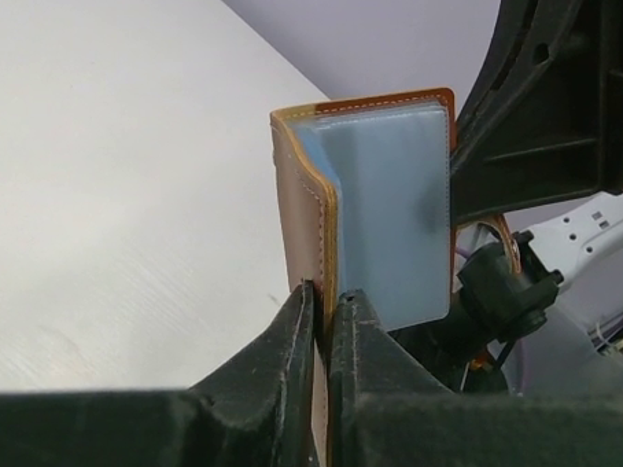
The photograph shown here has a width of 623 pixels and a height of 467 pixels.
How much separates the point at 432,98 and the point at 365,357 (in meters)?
0.145

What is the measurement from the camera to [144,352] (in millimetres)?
387

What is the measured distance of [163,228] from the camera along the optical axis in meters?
0.467

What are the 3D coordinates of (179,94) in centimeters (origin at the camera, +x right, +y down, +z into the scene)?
(-14.3, -15.2, 60.1)

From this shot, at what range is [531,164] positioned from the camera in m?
0.219

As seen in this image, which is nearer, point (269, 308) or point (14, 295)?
point (14, 295)

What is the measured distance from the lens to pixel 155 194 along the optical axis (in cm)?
48.7

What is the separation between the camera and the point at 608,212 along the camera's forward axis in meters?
0.469

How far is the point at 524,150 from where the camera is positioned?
21.4 cm

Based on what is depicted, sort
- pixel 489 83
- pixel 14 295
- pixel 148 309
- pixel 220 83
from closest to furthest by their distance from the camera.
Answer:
pixel 489 83, pixel 14 295, pixel 148 309, pixel 220 83

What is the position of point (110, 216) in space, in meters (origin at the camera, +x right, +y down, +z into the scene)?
(-0.160, -0.014, 0.445)

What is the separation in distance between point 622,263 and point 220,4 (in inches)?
27.45

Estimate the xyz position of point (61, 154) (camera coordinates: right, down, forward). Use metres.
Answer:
(-0.204, -0.065, 0.458)

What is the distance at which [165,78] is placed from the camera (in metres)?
0.605

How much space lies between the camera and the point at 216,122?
0.605m

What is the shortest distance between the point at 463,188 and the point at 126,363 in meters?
0.265

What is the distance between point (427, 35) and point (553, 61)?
57.8cm

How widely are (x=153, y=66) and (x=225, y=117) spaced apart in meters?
0.093

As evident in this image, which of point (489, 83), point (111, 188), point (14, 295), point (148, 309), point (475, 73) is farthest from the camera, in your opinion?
point (475, 73)

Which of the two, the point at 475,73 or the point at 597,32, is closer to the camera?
the point at 597,32

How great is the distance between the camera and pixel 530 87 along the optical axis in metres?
0.202

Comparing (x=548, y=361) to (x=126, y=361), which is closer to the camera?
(x=126, y=361)

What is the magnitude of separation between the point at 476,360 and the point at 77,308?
1.382ft
